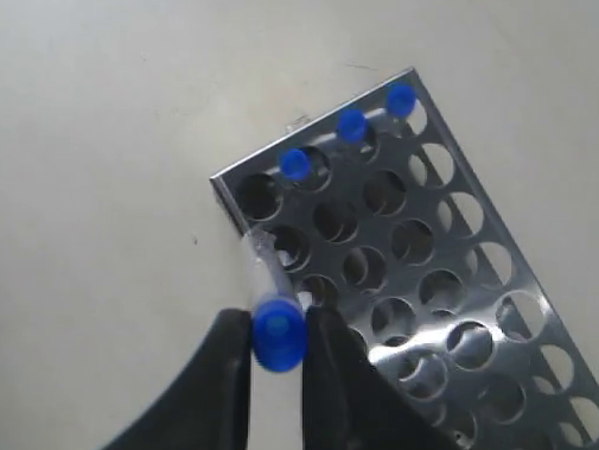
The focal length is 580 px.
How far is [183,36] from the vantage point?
342 millimetres

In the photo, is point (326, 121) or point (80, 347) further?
point (80, 347)

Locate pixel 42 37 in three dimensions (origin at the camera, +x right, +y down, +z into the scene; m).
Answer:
(-0.149, -0.109, 0.332)

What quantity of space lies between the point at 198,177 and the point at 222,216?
0.027 metres

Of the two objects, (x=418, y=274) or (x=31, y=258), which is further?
(x=31, y=258)

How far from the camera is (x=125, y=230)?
13.11 inches

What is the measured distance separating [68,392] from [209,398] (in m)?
0.277

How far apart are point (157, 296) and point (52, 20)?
0.171 metres

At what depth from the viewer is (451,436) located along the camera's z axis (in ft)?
0.888

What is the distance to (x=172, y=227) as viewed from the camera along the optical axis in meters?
0.336

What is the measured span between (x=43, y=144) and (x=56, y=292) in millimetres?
84

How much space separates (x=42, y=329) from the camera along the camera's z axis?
32.6 cm

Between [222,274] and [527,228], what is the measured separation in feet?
0.615

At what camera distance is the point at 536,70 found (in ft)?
1.212

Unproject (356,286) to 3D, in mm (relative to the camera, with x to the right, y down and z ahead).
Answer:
(25, 28, 265)

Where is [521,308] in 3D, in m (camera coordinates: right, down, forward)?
(0.101, 0.037, 0.273)

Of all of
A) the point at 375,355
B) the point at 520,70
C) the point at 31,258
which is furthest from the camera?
the point at 520,70

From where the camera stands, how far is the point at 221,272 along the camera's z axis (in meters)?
0.338

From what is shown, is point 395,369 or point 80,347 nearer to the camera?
point 395,369

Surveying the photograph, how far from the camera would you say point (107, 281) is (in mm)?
331

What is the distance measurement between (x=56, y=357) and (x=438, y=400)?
0.671 feet

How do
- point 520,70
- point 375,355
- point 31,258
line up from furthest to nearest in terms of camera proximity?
point 520,70
point 31,258
point 375,355

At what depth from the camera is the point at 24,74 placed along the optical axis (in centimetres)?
33.0
